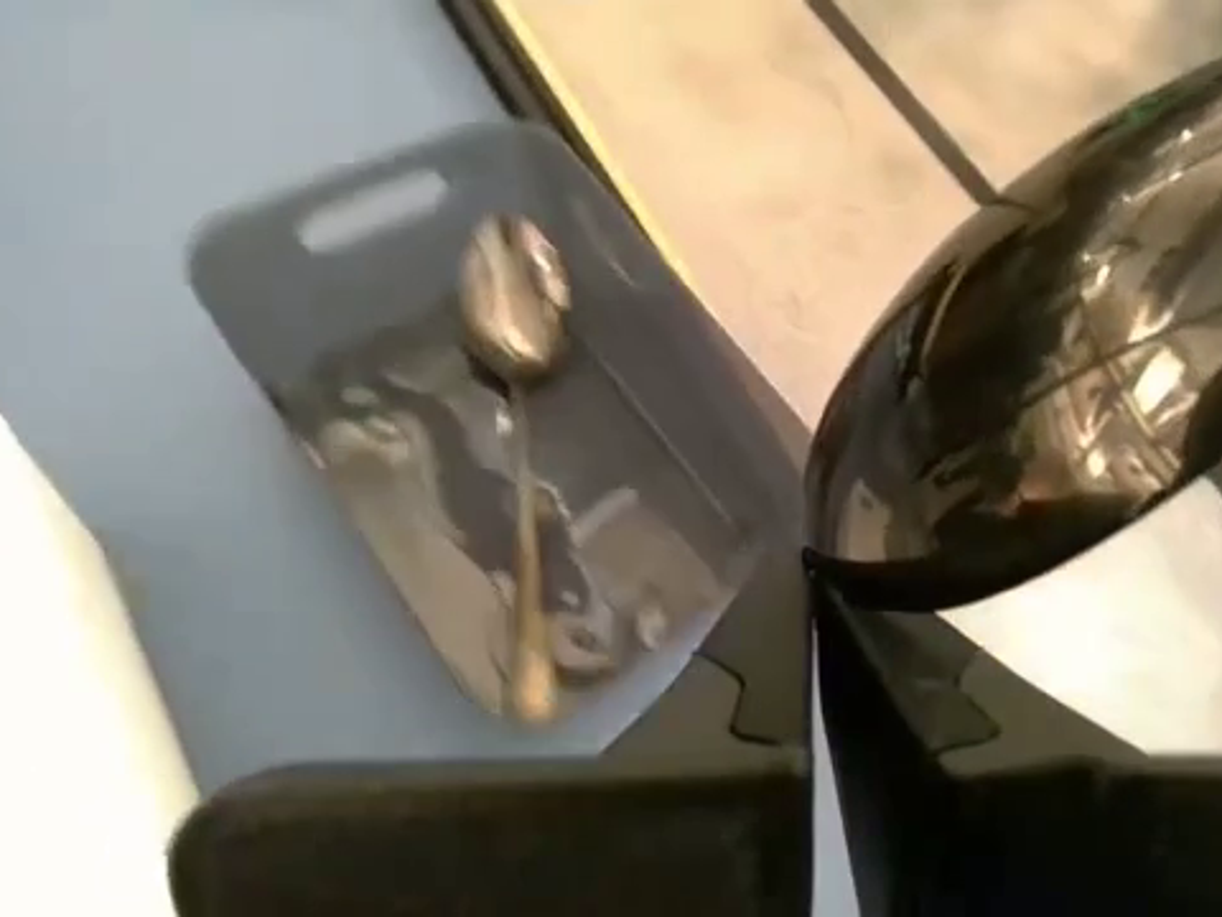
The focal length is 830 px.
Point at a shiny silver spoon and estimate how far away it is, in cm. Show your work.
Location: (512, 281)
Opposite edges: (515, 217), (515, 717)
Span in the image = 717 - 217 = 500 px
True span: about 18.3 cm
Distance = focal length * true span / span in the image = 830 * 18.3 / 500 = 30.4 cm
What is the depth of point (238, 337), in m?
0.268
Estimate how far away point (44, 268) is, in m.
0.329
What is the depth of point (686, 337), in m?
0.324
